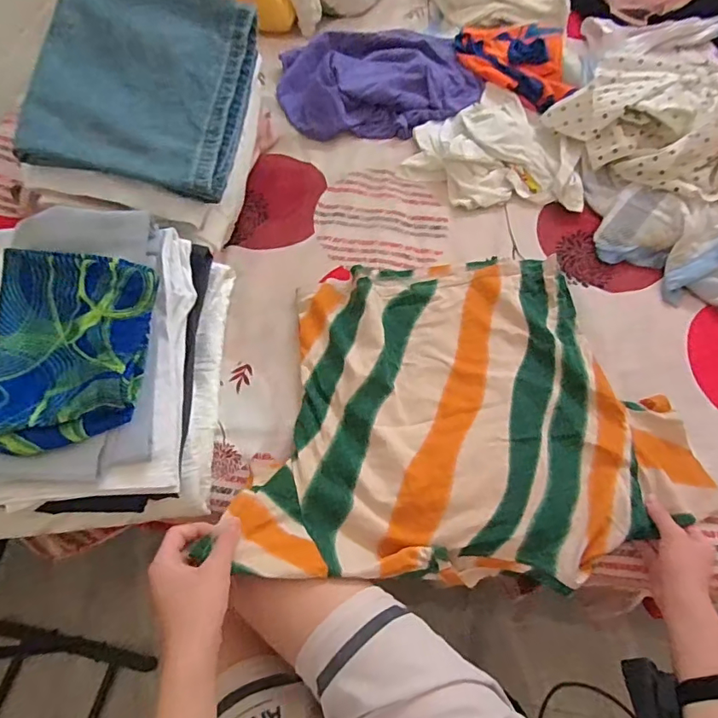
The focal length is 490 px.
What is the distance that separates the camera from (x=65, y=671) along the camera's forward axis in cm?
104.4

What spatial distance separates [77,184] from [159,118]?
0.449 feet

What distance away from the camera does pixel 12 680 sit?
1.028 m

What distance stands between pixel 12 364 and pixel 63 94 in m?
0.359

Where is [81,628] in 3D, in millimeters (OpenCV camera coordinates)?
(-578, 566, 1031)

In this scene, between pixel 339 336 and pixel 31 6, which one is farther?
pixel 31 6

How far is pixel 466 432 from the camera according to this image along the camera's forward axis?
64.0cm

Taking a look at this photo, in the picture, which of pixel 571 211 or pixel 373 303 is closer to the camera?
pixel 373 303

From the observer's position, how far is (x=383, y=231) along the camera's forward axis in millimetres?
834

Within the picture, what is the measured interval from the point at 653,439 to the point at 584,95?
2.064ft

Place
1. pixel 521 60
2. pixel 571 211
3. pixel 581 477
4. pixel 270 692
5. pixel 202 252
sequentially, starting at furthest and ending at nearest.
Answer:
1. pixel 521 60
2. pixel 571 211
3. pixel 202 252
4. pixel 581 477
5. pixel 270 692

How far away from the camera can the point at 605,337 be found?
71.1 centimetres

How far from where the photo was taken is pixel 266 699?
0.540m

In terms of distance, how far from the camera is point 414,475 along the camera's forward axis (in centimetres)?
60.6

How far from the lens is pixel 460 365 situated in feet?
2.311

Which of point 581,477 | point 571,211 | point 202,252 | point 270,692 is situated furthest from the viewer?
point 571,211

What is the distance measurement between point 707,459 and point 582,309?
0.890 ft

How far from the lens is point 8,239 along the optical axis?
62.0cm

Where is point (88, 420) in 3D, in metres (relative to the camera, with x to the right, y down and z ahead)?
(-0.281, 0.067, 0.531)

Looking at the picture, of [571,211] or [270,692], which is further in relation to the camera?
[571,211]

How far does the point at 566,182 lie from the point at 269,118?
536 millimetres

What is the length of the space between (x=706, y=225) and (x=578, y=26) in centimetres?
61.3

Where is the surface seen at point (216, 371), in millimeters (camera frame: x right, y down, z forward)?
(-193, 20, 689)
